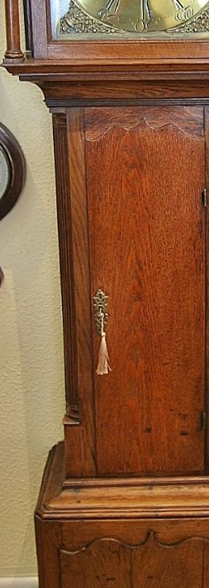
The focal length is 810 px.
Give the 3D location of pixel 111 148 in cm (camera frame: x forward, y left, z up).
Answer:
(143, -1, 26)

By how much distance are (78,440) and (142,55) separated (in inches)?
29.6

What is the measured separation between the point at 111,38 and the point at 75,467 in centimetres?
84

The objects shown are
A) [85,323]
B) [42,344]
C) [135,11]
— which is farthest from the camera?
[42,344]

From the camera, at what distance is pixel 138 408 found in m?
1.60

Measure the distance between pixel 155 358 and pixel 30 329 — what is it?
0.39m

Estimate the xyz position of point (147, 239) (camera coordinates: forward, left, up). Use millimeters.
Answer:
(1487, -78, 100)

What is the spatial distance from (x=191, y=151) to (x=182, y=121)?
0.18 feet

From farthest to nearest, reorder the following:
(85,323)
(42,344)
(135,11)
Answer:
(42,344)
(85,323)
(135,11)

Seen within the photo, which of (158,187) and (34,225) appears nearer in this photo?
(158,187)

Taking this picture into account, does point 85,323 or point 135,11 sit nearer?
point 135,11

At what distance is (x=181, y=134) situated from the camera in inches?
55.6

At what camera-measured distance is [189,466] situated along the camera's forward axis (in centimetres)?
164

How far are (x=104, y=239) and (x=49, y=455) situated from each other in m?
0.58

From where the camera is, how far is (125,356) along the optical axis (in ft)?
5.14

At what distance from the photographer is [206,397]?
62.5 inches

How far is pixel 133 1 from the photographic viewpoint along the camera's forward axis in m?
1.31

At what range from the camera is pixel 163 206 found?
1.46m

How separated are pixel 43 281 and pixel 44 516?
49cm

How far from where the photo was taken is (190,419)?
160cm

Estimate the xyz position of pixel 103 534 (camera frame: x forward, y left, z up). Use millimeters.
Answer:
(1651, 0, -460)

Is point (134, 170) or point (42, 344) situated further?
point (42, 344)

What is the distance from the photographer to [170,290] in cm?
152
